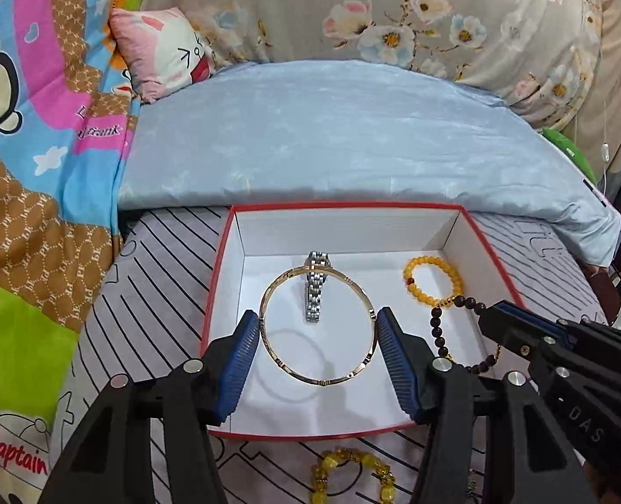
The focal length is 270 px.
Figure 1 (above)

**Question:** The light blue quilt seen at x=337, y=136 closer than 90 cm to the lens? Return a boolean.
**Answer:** true

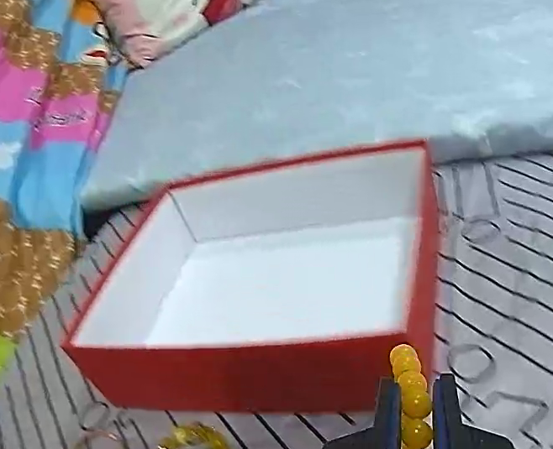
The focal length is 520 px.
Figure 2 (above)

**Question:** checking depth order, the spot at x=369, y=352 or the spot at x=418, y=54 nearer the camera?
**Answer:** the spot at x=369, y=352

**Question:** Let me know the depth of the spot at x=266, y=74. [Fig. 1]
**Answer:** 70.2 cm

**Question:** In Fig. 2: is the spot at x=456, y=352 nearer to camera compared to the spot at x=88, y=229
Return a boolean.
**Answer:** true

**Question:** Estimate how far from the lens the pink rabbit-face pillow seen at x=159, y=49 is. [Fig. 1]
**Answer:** 49.9 cm

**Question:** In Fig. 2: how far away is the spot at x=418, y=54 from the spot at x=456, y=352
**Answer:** 41.3 cm

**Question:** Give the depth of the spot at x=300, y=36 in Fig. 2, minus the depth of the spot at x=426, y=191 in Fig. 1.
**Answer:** 48.4 cm

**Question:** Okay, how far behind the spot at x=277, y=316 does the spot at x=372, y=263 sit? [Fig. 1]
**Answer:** 4.2 cm

